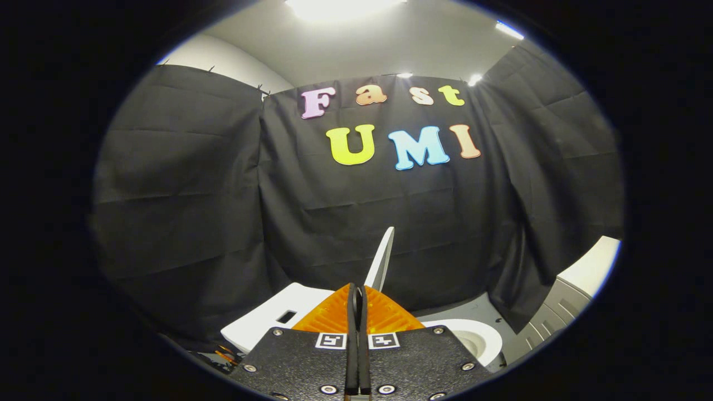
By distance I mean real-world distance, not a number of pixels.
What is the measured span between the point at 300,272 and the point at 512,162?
5.253ft

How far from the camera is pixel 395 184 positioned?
1.09 meters

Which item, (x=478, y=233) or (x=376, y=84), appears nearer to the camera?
(x=478, y=233)

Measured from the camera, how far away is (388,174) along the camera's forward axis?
3.614 ft

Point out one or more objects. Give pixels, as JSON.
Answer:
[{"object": "black cloth wall", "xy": [184, 195]}, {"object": "grey cabinet", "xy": [562, 303]}, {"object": "toilet lid", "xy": [382, 259]}]

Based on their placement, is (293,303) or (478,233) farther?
(478,233)

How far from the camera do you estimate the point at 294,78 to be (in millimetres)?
2138

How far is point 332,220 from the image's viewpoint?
1.10 metres

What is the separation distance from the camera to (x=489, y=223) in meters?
1.02

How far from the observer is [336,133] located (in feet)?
3.75

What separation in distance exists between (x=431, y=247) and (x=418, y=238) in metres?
0.11

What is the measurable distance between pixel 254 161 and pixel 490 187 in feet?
5.28

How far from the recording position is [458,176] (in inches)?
41.16

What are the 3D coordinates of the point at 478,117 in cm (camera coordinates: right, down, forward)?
(90.1, -80.2, 102.4)

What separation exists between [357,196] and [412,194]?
0.33m

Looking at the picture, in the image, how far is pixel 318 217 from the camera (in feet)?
3.62

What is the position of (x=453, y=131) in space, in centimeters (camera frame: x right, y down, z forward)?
(64.1, -61.8, 106.3)

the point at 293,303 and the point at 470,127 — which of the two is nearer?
the point at 293,303
